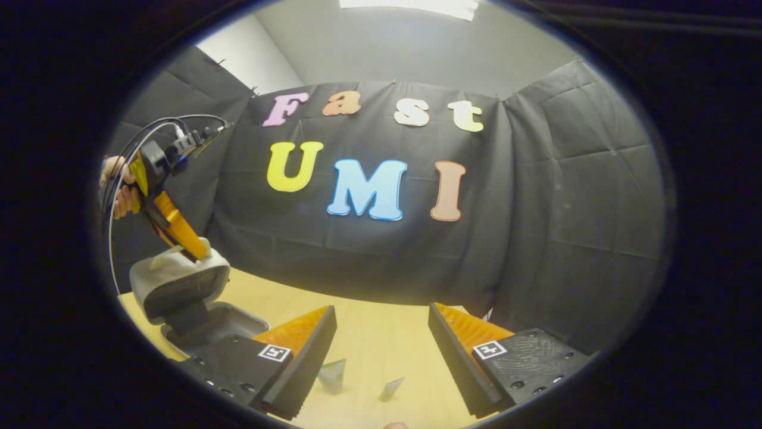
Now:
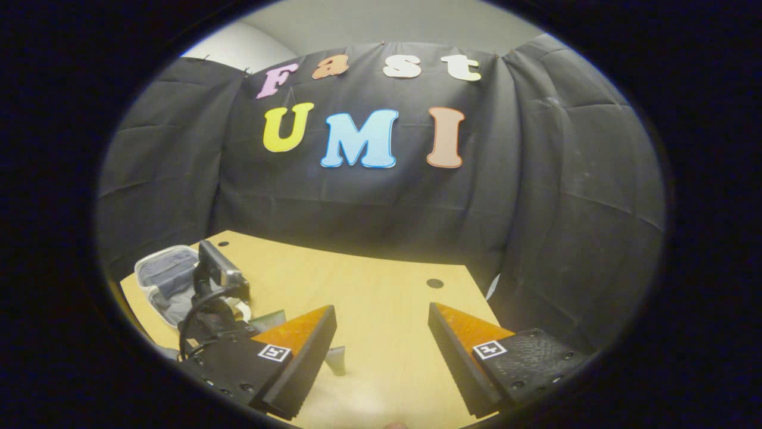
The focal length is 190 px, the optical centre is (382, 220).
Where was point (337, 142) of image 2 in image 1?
[345, 190]
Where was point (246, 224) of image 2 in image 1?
[243, 261]
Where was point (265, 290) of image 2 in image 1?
hidden
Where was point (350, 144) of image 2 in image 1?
[359, 193]
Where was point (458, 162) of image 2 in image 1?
[458, 215]
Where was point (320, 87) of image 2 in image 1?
[330, 126]
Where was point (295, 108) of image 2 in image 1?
[303, 146]
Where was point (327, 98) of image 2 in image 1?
[337, 139]
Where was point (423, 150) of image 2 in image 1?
[427, 204]
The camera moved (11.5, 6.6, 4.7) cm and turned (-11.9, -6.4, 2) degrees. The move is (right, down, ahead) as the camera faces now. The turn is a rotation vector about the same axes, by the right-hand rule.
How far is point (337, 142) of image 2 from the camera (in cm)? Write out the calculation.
Same point in image 1: (345, 190)
Lens distortion: too large to triangulate
Estimated depth ≈ 75.6 cm
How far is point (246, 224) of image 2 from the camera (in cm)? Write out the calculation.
Same point in image 1: (243, 261)
Lens distortion: too large to triangulate
Estimated depth ≈ 91.0 cm
